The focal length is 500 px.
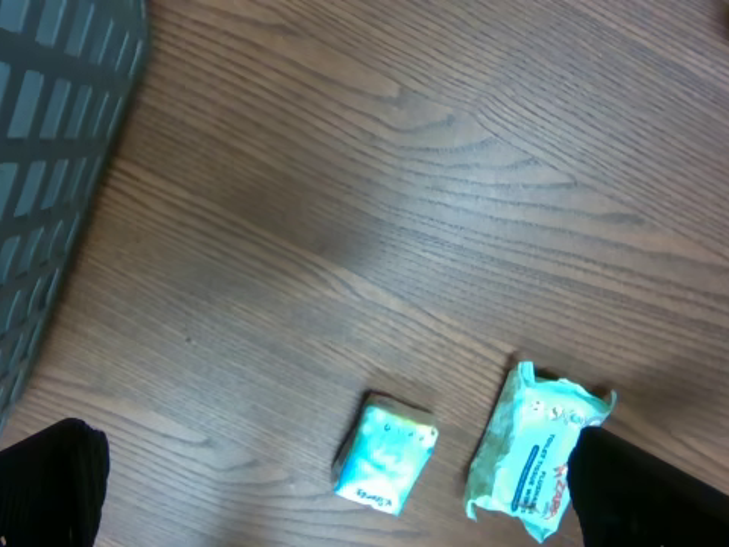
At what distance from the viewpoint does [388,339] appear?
1.153 feet

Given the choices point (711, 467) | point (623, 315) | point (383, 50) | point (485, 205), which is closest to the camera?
point (383, 50)

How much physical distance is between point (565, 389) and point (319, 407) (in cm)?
17.2

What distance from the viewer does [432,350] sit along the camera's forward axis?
1.164 feet

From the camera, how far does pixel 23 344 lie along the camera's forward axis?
0.282 metres

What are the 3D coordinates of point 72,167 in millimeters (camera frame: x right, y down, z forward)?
(-146, -53, 237)

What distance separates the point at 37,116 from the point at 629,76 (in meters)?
0.331

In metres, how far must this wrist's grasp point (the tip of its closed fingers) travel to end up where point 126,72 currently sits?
0.246

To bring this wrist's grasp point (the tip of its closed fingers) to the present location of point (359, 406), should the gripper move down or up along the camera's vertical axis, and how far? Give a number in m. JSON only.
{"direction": "down", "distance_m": 0.063}

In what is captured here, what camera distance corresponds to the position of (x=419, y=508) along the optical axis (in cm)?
38.4

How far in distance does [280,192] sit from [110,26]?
0.450 ft

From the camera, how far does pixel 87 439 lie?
3.61 inches

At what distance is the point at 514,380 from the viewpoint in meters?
0.354

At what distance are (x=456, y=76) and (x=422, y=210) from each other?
8.6 cm

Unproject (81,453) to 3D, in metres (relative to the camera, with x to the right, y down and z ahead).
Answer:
(-0.054, 0.034, 0.090)

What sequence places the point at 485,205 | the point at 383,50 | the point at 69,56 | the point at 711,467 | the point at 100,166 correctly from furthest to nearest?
the point at 711,467, the point at 485,205, the point at 383,50, the point at 100,166, the point at 69,56

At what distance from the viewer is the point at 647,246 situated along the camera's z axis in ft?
1.135

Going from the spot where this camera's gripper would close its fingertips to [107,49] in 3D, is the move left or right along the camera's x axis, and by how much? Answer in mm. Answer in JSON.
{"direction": "left", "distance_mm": 113}

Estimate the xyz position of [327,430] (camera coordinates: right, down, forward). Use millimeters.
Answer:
(-28, 117, 365)

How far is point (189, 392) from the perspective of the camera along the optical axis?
0.353 meters

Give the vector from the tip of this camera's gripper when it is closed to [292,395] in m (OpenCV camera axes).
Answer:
(-0.046, 0.055, 0.262)

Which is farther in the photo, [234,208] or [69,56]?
[234,208]

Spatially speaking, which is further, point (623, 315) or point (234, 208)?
point (623, 315)

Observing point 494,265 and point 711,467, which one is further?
point 711,467

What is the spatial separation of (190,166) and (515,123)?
21.3 cm

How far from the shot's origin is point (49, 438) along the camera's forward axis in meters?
0.079

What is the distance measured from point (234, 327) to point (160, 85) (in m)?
0.167
